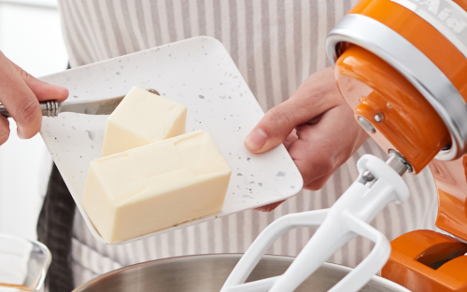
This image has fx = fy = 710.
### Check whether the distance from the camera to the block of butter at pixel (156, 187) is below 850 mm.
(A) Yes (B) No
(A)

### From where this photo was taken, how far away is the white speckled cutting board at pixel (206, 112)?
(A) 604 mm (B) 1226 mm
(A)

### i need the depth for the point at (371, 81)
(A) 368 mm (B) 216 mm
(A)

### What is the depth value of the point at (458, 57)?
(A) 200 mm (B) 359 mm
(B)

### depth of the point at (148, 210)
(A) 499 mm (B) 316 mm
(A)

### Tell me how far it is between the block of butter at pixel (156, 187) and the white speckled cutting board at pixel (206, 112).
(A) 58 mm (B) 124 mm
(B)

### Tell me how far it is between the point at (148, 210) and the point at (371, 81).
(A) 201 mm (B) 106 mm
(A)

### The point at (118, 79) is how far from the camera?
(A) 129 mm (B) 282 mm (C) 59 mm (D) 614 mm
(D)

